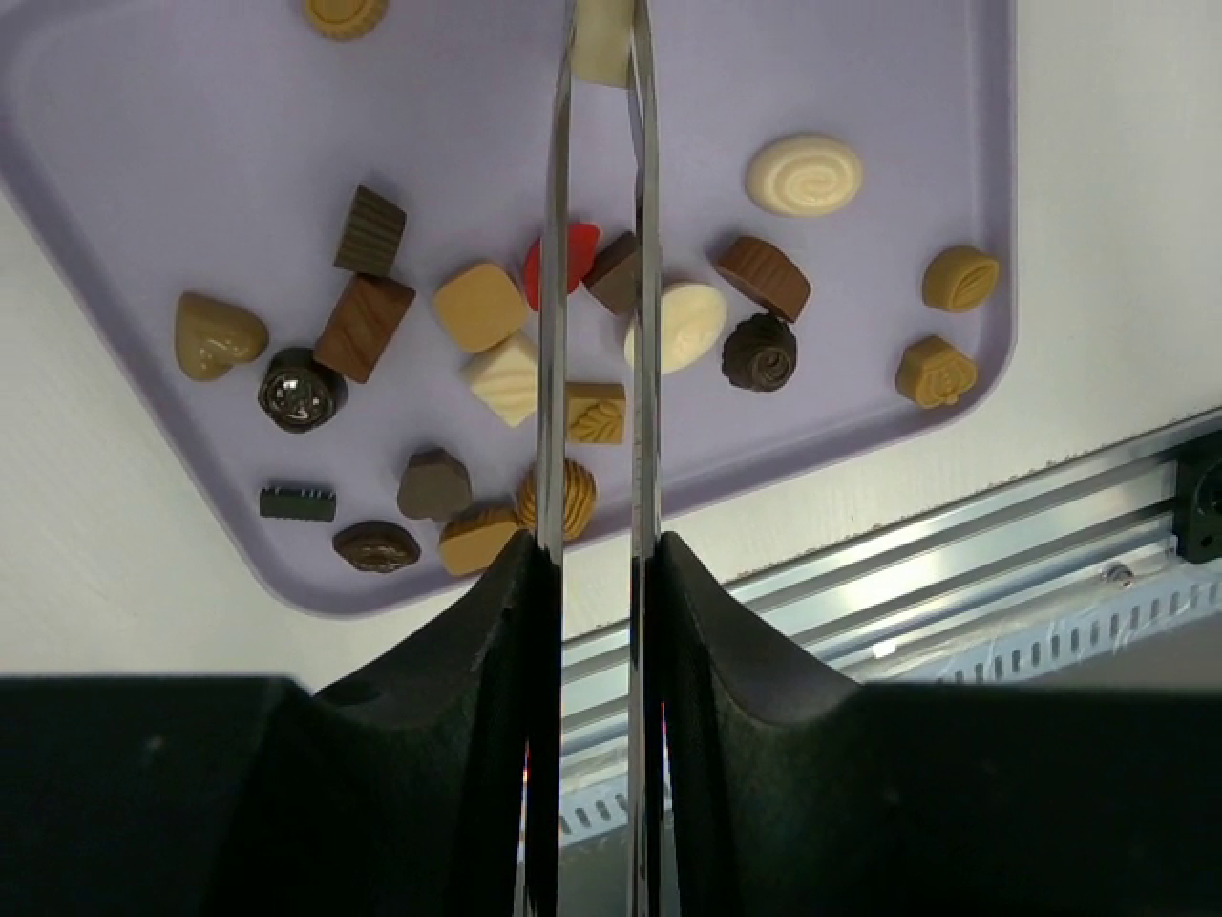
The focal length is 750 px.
Jaw opening for the brown chocolate seen at (757, 268)? [meters] Return JSON.
Answer:
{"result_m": 0.018}
Estimate the real-world distance between the lilac tray seen at (188, 144) and the brown chocolate seen at (757, 268). [meters] Return JSON.
Answer:
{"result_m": 0.181}
What would a ruler say the brown chocolate seen at (757, 268) is, lengthwise? [meters] Return JSON.
Answer:
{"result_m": 0.033}
